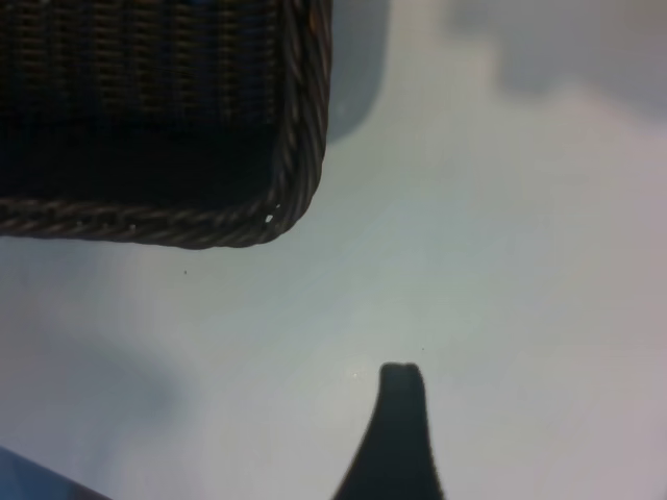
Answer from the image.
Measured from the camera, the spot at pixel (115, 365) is 31.8 centimeters away.
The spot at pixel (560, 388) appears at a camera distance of 27.6 centimeters.
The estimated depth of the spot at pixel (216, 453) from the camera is 31.1 centimeters.
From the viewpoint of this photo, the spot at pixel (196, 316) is 30.8 centimeters away.
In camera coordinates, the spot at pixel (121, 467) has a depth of 32.2 centimeters.
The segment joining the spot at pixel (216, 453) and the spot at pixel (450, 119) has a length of 22.8 centimeters.
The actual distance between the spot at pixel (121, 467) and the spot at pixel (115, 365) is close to 6.2 centimeters.
